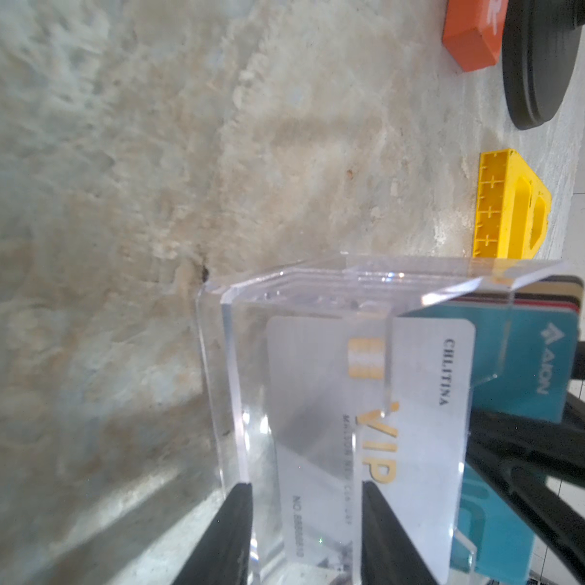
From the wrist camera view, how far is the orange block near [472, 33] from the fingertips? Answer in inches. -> about 7.4 in
